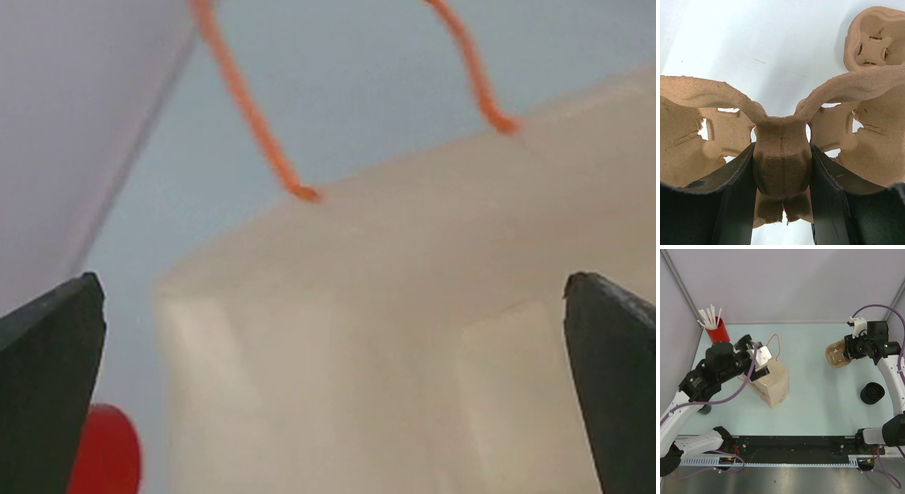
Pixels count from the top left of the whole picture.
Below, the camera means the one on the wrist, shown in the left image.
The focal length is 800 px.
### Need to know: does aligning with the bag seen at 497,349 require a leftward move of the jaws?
No.

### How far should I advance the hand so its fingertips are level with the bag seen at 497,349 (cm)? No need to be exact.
Around 16 centimeters.

